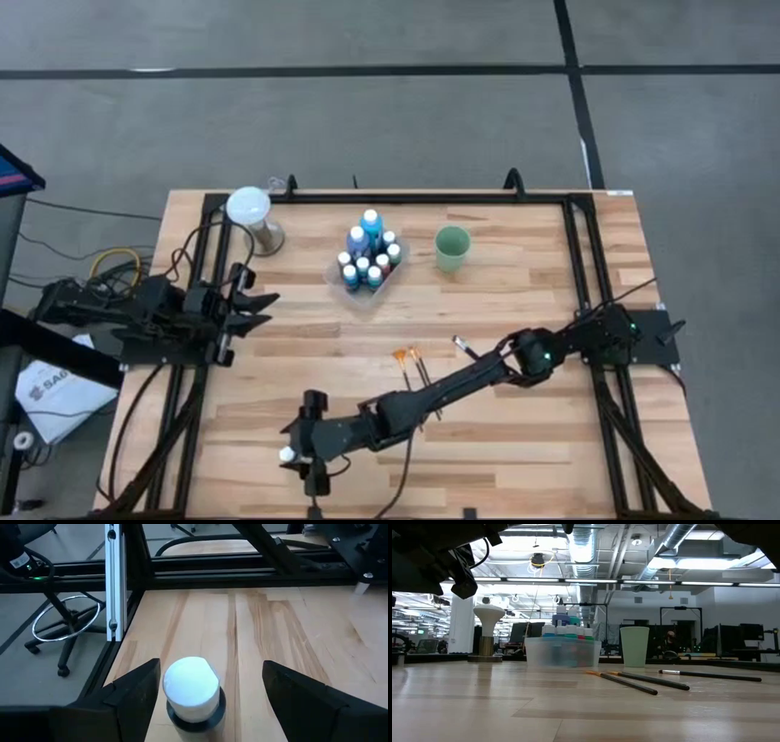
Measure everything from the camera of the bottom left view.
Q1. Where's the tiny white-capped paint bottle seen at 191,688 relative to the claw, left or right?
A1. In this image, the tiny white-capped paint bottle seen at 191,688 sits on the gripper's left.

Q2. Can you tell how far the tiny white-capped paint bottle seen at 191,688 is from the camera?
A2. The tiny white-capped paint bottle seen at 191,688 appears at a camera distance of 9.0cm.

